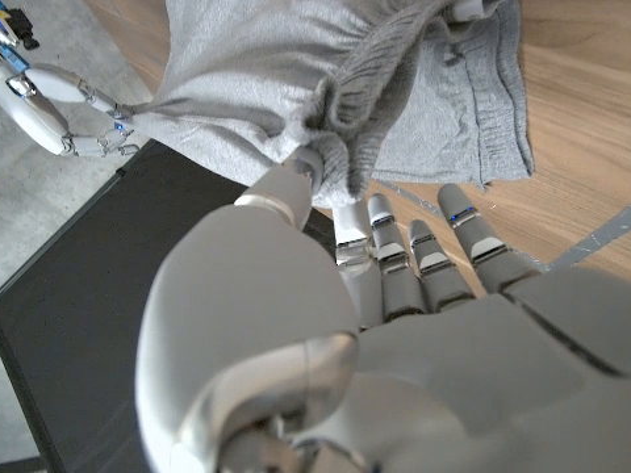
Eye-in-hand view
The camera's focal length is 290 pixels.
what is distance of the spot at pixel (x=70, y=283) to the camera

87 centimeters from the camera.

Work out how far the spot at pixel (x=568, y=179) is from the camera's viewpoint.

Looks like 29 centimeters.

Is the separation between the spot at pixel (x=573, y=164) and the camera under 10 centimeters?

Nope.

Has the spot at pixel (x=414, y=111) got more than 20 centimeters of space between it and the camera?

Yep.

what is distance of the spot at pixel (x=47, y=363) to the camera

76 centimeters or so.

